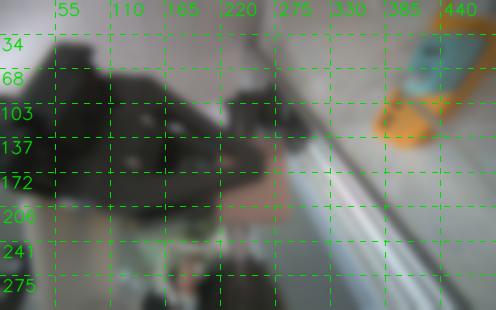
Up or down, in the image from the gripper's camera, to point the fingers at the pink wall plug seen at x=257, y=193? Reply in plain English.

Aiming the end effector at the pink wall plug seen at x=257, y=193 requires, in the camera image, a move up.

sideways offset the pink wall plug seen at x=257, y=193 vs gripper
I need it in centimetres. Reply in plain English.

The arm's lateral step to align the jaws with the pink wall plug seen at x=257, y=193 is 1 cm to the right.

